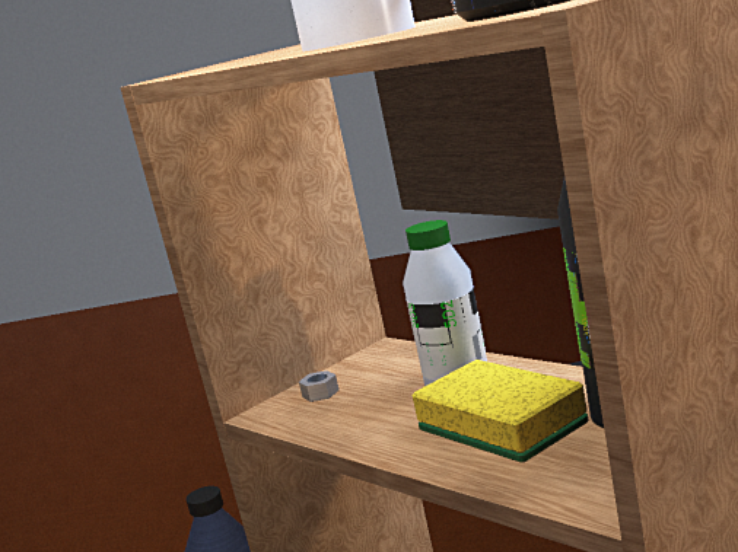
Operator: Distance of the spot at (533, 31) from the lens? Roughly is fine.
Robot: 42 cm
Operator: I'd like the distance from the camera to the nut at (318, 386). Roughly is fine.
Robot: 74 cm
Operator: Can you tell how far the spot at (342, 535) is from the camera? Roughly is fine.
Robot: 83 cm
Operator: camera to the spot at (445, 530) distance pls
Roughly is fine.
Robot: 244 cm
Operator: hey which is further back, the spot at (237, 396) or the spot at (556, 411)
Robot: The spot at (237, 396)
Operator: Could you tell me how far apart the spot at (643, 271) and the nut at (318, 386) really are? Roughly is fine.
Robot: 34 cm
